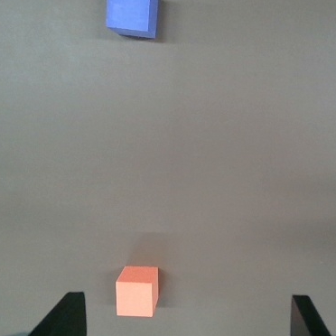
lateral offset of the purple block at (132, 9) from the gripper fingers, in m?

left by 0.100m

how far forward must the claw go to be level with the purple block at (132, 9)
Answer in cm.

35.2cm

